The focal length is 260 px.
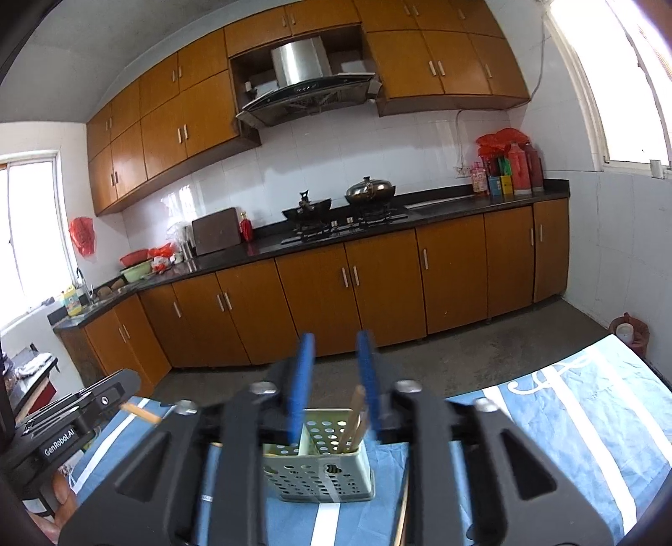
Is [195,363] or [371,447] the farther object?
[195,363]

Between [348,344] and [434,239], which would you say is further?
[348,344]

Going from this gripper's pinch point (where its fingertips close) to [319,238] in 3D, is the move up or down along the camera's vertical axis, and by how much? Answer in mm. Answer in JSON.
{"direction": "up", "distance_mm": 218}

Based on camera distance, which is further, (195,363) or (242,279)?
(195,363)

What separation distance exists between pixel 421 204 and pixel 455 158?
1.540ft

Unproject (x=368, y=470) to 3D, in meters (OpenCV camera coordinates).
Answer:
(0.042, 0.254, 0.261)

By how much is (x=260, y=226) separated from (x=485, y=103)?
1.968 meters

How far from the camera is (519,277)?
1.339 metres

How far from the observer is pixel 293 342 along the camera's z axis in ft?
5.037

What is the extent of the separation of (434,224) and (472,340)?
74.3 cm

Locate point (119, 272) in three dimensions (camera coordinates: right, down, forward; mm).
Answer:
(-2065, -6, 1838)

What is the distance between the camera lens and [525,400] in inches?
12.10

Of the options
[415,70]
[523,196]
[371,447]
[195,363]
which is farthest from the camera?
[195,363]

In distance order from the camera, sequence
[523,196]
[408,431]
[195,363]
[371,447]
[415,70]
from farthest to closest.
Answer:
[195,363] > [523,196] > [415,70] > [371,447] > [408,431]

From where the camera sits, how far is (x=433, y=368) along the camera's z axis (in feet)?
4.189

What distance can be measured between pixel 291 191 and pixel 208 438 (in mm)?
1898

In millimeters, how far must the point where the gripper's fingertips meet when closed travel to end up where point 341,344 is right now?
1455

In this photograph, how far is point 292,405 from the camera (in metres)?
0.074

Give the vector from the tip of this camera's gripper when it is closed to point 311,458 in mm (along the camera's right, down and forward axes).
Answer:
(-24, 139, 70)

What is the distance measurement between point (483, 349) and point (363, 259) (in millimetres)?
882

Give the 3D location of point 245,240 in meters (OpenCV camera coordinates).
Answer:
(-0.697, -0.253, 1.899)

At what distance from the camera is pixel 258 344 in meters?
1.554

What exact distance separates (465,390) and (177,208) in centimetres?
246.0

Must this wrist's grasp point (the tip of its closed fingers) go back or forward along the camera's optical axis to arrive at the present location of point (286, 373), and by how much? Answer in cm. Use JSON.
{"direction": "back", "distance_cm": 3.9}

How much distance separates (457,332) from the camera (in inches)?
59.58

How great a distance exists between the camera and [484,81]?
115.5 cm

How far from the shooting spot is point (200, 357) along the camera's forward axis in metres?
1.629
